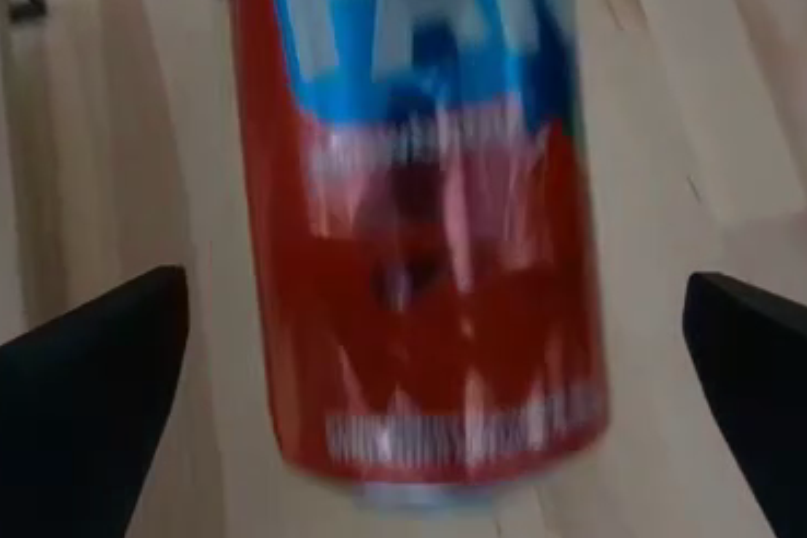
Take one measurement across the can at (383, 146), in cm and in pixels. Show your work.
Physical size ≈ 5.7 cm
Opposite edges: (245, 158), (581, 130)
Size in the image = √((581 − 245)² + (158 − 130)²) = 337 px
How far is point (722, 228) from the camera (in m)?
0.28
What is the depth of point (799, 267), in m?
0.28
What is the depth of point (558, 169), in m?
0.12
